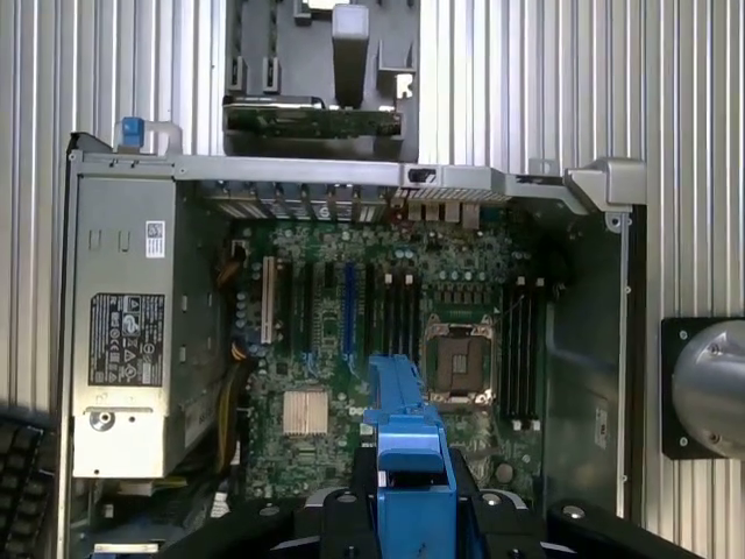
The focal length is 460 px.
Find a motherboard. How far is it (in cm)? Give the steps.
Position in the image: (438, 294)
Edge pixels: (234, 353), (539, 355)
Apparent size = √((539 - 234)² + (355 - 353)²) = 305 px
Actual size ≈ 30.9 cm
Depth = focal length · actual size / apparent size = 460 · 30.9 / 305 = 46.6 cm
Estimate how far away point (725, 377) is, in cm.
46.2
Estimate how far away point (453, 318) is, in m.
0.48
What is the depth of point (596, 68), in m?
0.51
